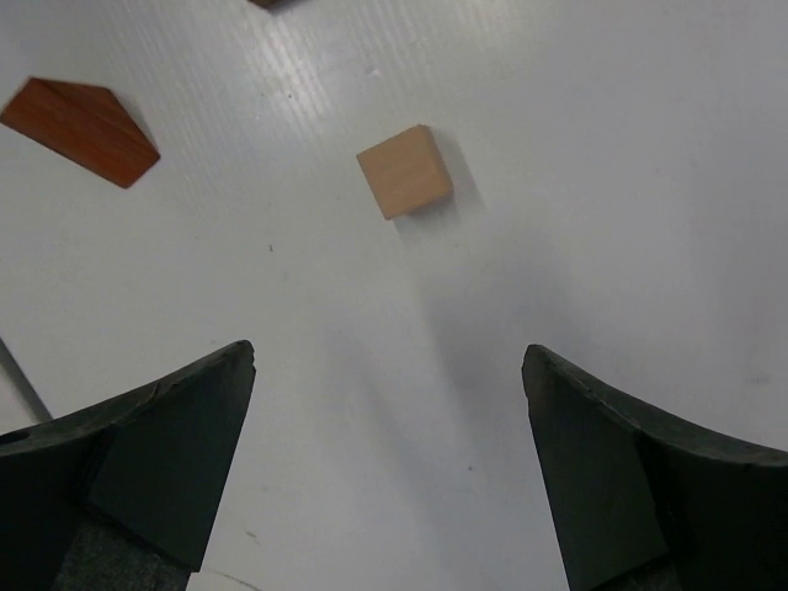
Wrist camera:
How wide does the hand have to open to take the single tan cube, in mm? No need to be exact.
32 mm
